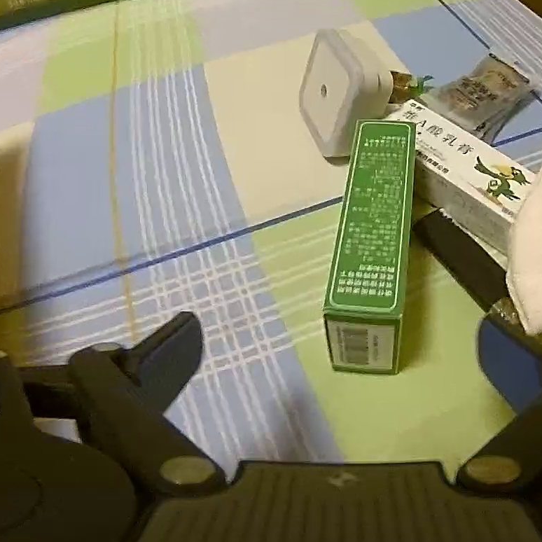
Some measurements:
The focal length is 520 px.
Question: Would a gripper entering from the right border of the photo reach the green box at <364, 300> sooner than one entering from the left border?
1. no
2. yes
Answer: 2.

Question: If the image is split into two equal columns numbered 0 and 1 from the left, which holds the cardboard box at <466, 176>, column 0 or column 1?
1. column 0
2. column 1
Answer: 2.

